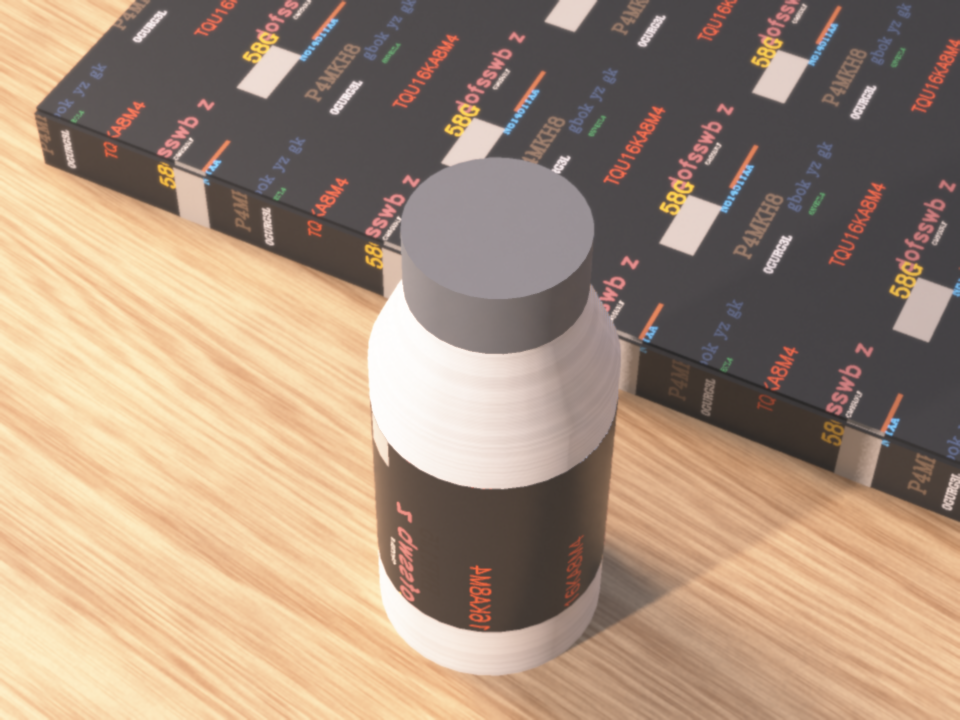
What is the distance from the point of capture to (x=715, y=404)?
41.7 cm

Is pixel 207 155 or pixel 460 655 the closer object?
pixel 460 655

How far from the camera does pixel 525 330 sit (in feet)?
1.045

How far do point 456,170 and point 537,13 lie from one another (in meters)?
0.157

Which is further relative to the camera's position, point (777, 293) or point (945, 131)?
point (945, 131)

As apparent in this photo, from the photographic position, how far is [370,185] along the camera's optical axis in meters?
0.441

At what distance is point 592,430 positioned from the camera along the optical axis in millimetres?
339

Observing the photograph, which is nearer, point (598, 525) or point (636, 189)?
point (598, 525)

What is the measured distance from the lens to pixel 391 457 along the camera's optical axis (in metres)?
0.347

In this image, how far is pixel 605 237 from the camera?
0.432 meters

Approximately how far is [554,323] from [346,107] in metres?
0.150

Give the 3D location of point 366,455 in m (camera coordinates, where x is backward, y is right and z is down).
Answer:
(-0.416, -0.023, 0.019)

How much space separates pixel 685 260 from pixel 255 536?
0.105m

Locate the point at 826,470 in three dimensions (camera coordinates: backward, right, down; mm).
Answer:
(-415, 69, 22)

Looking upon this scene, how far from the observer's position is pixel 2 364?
0.431m

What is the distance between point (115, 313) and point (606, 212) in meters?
0.106

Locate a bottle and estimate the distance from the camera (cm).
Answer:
(493, 419), 32.9 cm

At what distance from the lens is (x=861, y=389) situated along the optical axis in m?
0.407
